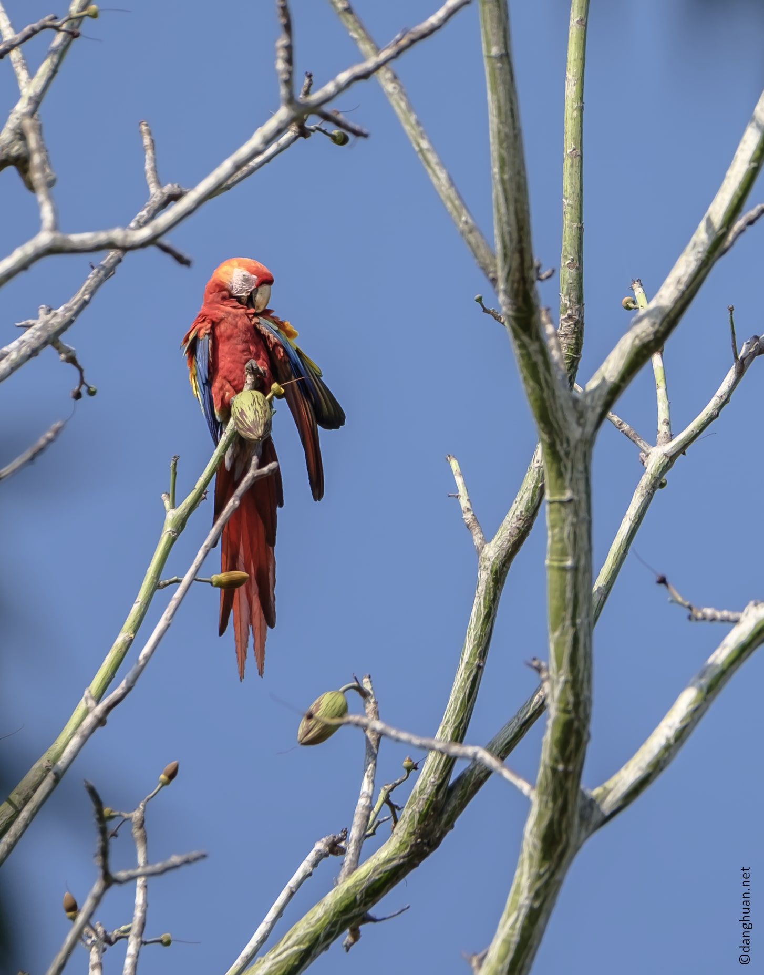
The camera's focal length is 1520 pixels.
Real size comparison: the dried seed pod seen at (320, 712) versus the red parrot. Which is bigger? The red parrot.
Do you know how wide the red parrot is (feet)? About 1.0 ft.
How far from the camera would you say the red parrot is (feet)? About 11.1 ft.
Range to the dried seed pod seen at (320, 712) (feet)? About 7.8 ft.
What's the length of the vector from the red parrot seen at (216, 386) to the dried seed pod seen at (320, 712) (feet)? About 4.0 ft.
